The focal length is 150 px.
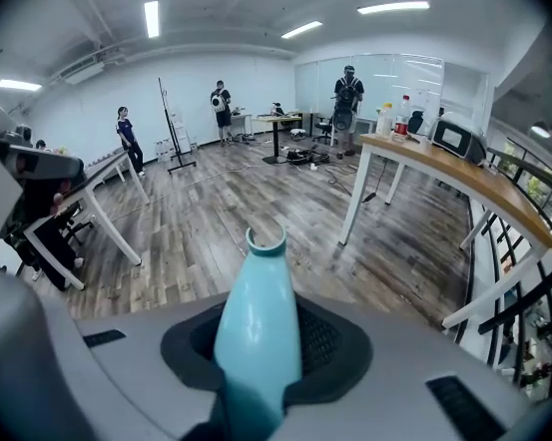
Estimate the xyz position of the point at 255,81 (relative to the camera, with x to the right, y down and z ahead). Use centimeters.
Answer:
(-62.8, -431.8, 366.1)

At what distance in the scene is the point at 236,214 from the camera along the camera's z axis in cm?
144.3

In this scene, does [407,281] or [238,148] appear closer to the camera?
[407,281]

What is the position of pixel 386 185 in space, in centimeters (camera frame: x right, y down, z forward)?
(154.7, -48.6, 182.1)

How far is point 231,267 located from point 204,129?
4509 mm

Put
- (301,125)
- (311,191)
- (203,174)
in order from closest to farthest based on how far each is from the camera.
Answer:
1. (311,191)
2. (203,174)
3. (301,125)

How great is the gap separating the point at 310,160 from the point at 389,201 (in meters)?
1.417

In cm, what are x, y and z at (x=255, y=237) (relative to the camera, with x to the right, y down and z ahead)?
(-16.7, 14.0, 119.8)

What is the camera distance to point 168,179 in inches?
91.74

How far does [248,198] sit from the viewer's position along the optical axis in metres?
1.651

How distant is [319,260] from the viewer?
100.7 centimetres

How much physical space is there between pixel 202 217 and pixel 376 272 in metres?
1.572

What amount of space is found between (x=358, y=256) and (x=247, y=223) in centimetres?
93.9

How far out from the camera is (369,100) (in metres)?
2.685

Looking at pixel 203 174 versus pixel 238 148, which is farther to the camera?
pixel 238 148

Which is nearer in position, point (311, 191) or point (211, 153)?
point (311, 191)

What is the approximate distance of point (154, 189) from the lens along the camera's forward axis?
2.075m

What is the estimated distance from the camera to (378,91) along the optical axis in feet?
7.911

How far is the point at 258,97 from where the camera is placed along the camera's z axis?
4.001 meters

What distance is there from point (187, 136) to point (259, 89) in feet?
8.808

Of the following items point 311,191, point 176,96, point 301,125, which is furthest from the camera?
point 301,125

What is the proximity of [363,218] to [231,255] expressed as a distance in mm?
1217

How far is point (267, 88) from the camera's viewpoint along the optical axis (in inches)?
155.72
